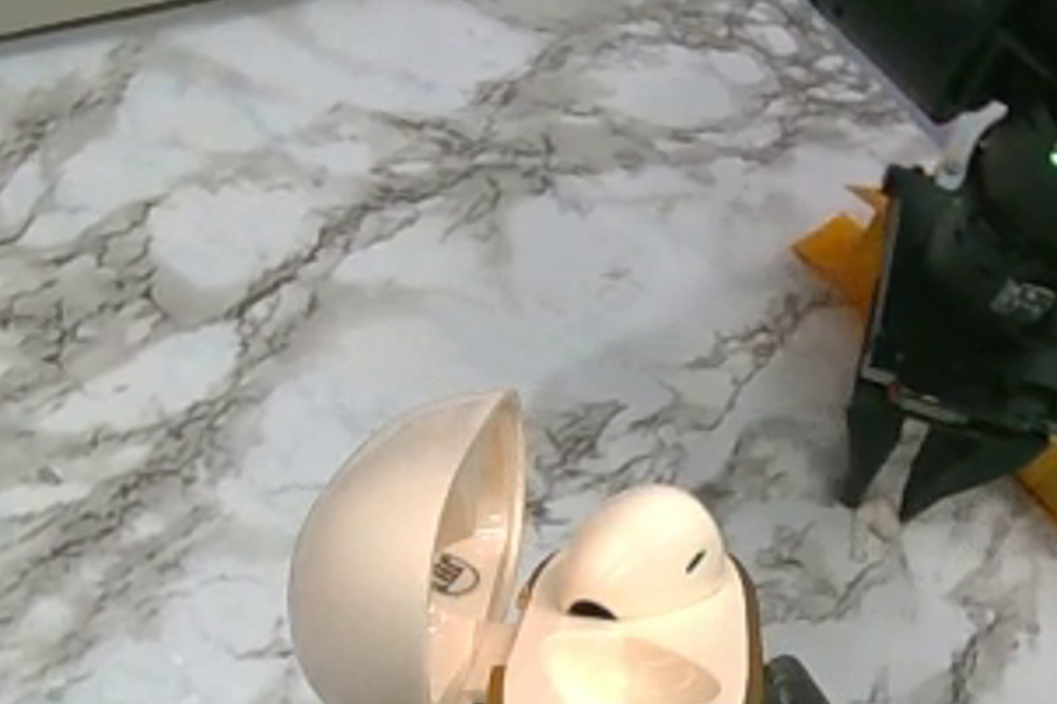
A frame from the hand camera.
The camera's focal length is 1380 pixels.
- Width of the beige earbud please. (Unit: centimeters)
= 1.6
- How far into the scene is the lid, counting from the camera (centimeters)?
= 10.4
